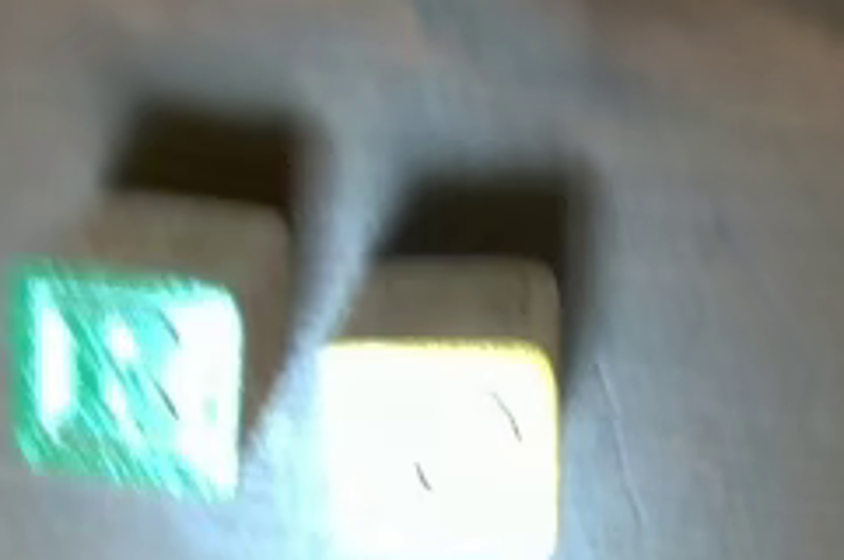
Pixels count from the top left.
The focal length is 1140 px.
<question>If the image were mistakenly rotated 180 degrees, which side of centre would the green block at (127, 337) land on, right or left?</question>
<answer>right</answer>
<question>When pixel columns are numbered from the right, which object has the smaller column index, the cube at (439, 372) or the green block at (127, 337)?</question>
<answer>the cube</answer>
